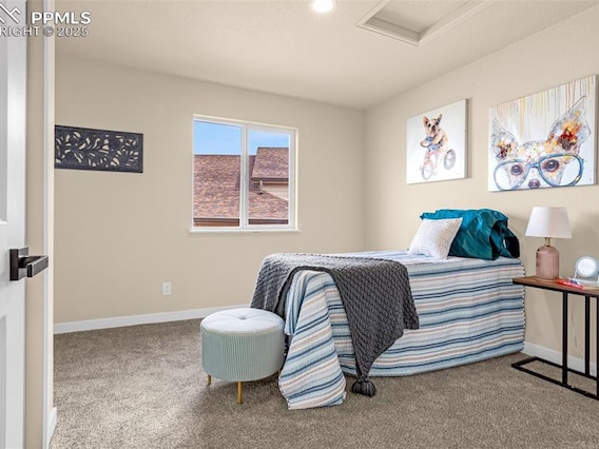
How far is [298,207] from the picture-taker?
4.31 metres

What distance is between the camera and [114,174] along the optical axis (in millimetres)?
3389

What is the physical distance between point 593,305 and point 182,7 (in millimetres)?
3367

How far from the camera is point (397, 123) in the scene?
163 inches

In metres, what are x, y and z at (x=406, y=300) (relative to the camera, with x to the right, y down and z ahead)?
(0.68, 0.49, 2.35)

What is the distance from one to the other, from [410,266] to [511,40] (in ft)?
6.53

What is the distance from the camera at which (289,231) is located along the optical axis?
4.26 metres

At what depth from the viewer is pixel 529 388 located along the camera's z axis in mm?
2237

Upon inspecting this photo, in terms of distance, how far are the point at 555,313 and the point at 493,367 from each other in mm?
640

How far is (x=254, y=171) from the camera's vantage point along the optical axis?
13.6ft

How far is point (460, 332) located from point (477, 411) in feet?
2.30

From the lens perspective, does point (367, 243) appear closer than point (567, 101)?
No

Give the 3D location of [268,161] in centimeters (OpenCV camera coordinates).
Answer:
(-36, -72, 423)

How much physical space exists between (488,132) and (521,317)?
153 centimetres

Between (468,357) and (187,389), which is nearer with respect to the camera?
(187,389)

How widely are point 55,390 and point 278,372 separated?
131cm

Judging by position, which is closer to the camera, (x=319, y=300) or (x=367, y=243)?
(x=319, y=300)

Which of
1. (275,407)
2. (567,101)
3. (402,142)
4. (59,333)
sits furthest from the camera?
(402,142)

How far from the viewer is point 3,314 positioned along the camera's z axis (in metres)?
0.70

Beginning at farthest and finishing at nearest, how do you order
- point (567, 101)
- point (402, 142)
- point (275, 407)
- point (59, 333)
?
point (402, 142), point (59, 333), point (567, 101), point (275, 407)

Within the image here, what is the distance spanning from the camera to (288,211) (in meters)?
4.35

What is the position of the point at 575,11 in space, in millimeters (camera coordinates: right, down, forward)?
(1848, -1431, 2483)

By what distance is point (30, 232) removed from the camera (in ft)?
4.29
